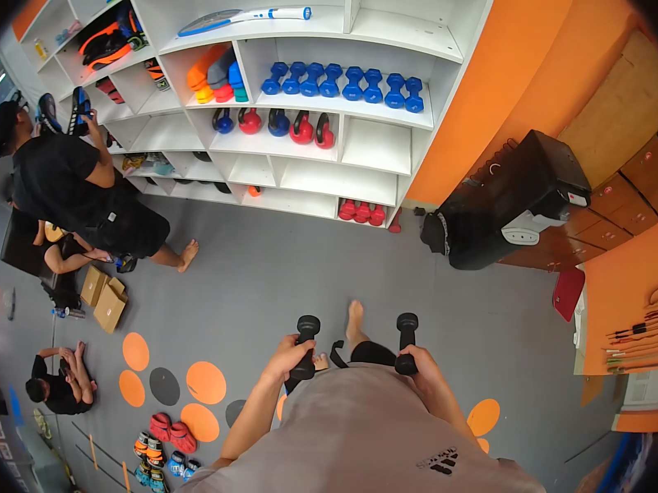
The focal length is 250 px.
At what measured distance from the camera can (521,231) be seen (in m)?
1.023

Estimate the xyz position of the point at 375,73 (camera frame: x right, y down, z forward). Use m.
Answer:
(0.187, -0.694, 0.825)

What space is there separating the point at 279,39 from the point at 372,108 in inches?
21.46

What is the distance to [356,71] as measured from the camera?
0.840 metres

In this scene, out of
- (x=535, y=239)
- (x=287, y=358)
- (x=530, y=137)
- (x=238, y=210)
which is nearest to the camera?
(x=287, y=358)

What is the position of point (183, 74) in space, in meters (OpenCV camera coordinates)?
(-0.653, -0.777, 0.794)

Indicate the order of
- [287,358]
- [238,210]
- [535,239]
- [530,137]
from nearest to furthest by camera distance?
[287,358], [530,137], [535,239], [238,210]

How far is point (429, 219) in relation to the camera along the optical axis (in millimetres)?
1713

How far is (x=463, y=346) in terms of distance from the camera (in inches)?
72.19

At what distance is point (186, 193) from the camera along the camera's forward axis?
181.8 centimetres

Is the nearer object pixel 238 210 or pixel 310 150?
pixel 310 150

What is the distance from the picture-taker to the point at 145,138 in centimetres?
125.5

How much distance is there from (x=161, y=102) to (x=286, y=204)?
1.108 meters

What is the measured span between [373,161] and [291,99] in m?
0.470

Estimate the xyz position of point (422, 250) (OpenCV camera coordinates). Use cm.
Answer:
(65.5, 2.6, 169.9)

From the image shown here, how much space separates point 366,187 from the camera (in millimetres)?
1450

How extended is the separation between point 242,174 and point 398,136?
3.062 ft

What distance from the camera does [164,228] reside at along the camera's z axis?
3.827ft

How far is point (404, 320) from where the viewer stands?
563mm

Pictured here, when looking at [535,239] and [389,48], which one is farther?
[535,239]

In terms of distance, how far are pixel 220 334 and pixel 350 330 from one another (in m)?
0.953

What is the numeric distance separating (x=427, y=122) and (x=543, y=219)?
2.786ft

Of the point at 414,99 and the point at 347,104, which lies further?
the point at 347,104
